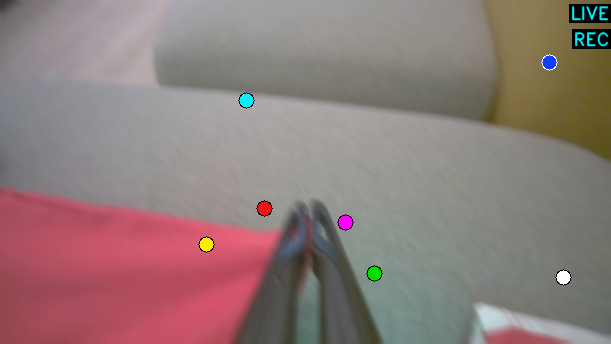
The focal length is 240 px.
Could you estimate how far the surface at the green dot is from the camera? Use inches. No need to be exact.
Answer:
6 inches
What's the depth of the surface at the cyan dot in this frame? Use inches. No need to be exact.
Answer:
10 inches
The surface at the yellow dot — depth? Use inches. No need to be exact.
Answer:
6 inches
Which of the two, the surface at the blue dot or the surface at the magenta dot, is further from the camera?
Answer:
The surface at the blue dot
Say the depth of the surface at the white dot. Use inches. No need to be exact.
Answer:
6 inches
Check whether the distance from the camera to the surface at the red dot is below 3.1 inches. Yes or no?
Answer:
No
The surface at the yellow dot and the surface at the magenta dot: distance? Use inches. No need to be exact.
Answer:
4 inches
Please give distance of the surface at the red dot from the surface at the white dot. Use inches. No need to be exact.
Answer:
8 inches
